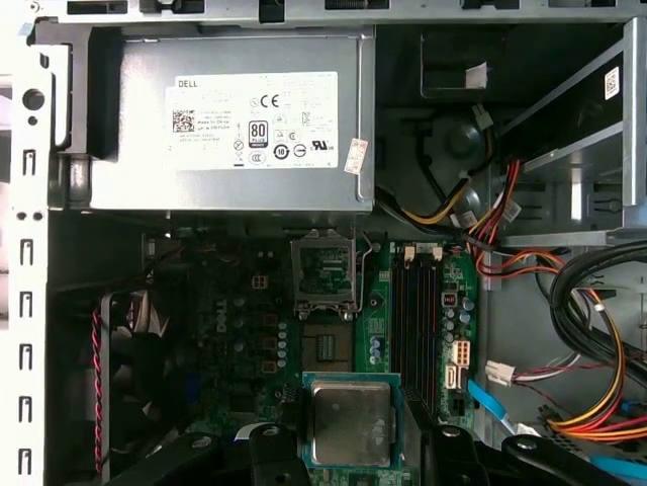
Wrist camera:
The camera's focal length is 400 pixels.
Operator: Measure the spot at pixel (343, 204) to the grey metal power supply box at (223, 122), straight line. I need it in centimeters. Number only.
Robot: 6.5
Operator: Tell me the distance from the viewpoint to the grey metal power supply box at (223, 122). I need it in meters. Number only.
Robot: 0.178
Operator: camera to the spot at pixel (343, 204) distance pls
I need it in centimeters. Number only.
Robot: 17.6
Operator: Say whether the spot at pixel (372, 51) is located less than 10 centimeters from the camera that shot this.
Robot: Nope.
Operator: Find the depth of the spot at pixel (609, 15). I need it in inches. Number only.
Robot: 6.4
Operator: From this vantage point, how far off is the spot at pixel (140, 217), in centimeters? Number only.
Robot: 22.9
